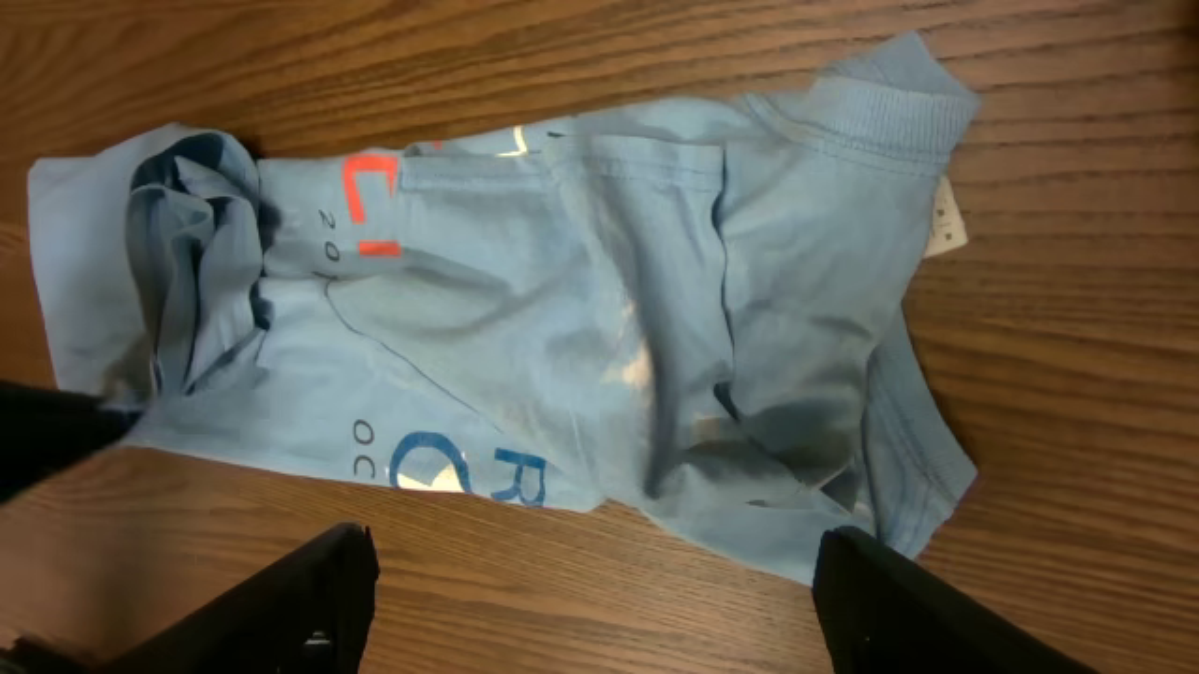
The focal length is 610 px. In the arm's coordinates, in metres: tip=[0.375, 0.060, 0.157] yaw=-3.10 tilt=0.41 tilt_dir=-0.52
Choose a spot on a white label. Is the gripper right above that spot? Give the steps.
White label: pixel (947, 236)
Going straight down, the gripper lands at: (732, 349)
Error right in the picture ~ 0.071 m
Error up in the picture ~ 0.043 m
Picture right, in the arm's axes = (cos(yaw), sin(yaw)) = (cos(-3.10), sin(-3.10)) = (-0.999, -0.042)
Picture up, in the arm's axes = (-sin(yaw), cos(yaw)) = (0.042, -0.999)
Move = error right * picture right + error up * picture up = 0.071 * (-0.999, -0.042) + 0.043 * (0.042, -0.999) = (-0.069, -0.046) m
New position = tip + move = (0.375, 0.060) + (-0.069, -0.046) = (0.306, 0.014) m
Length of the move = sqrt((-0.069)**2 + (-0.046)**2) = 0.083 m
Lined up (within 0.02 m)? 0.083 >= 0.02, so no
